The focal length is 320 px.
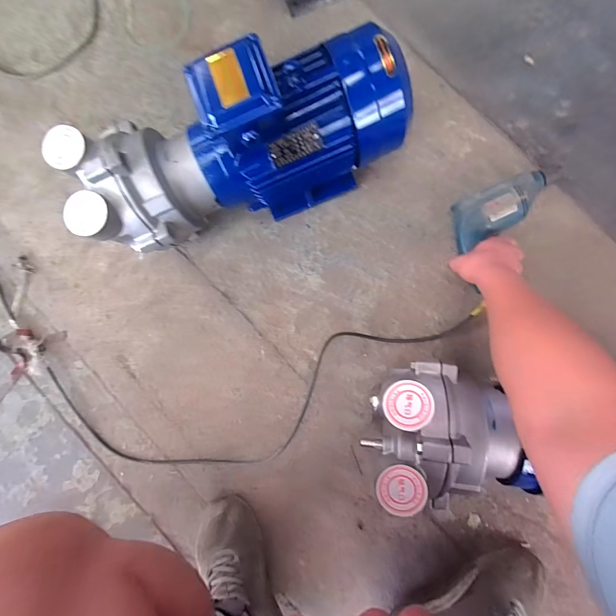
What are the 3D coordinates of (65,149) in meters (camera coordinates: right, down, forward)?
(-0.373, -0.245, 0.495)

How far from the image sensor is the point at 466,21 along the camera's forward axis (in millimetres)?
684

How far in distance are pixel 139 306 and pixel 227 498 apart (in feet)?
1.401

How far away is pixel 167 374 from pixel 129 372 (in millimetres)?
82

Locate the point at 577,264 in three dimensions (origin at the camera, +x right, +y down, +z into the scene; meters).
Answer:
(0.532, -0.086, 0.634)

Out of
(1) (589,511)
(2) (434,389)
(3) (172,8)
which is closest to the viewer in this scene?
(1) (589,511)

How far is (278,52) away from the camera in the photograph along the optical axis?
0.733 meters

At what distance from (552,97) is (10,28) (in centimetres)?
121.1

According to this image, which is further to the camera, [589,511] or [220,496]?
[220,496]

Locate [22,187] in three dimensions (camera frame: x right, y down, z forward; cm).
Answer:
(-62.8, -26.5, 70.7)

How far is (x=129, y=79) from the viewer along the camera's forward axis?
70.9 centimetres

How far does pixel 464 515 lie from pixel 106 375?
0.770 metres

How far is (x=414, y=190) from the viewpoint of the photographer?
654 mm

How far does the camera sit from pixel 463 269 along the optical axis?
54.6 centimetres

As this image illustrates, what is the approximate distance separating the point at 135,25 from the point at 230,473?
99.6 cm

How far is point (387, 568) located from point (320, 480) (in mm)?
202

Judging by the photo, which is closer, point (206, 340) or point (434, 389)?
point (434, 389)

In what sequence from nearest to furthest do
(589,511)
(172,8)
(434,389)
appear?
1. (589,511)
2. (434,389)
3. (172,8)

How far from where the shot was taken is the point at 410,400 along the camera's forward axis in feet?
1.387

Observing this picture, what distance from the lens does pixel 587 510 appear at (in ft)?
0.715

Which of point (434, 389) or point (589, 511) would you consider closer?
point (589, 511)

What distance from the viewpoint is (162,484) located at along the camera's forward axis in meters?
0.652

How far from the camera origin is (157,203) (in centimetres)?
51.7
